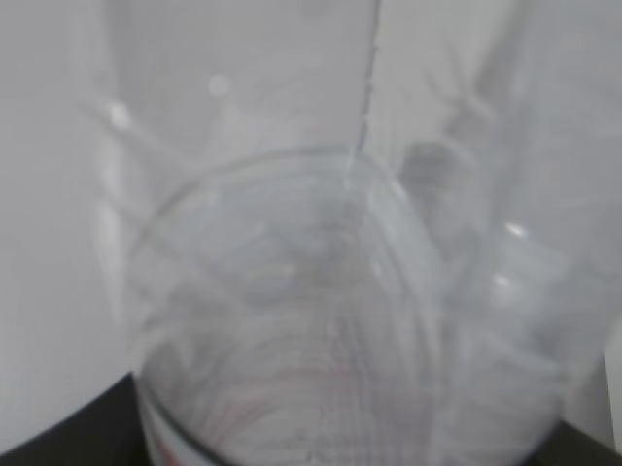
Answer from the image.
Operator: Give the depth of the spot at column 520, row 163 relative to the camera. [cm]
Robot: about 31.2cm
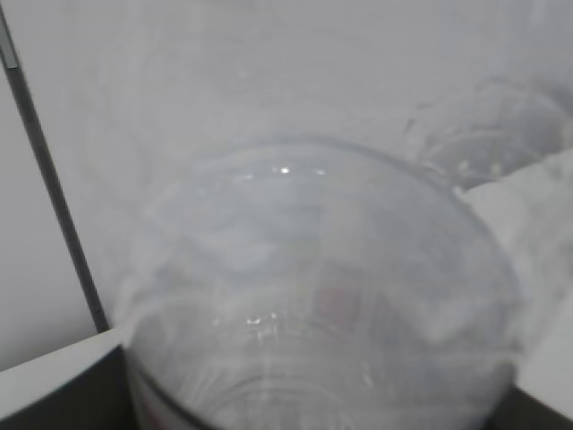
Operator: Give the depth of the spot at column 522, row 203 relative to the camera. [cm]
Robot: about 40.1cm
